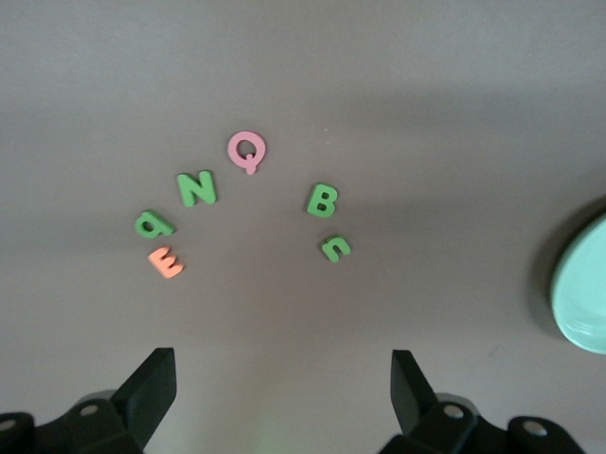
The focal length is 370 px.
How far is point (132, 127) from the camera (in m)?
0.325
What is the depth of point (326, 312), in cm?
41.6
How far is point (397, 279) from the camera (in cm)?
40.5
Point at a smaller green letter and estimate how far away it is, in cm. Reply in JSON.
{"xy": [150, 224], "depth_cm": 36.1}
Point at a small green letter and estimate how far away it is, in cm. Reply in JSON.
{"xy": [192, 188], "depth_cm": 34.3}
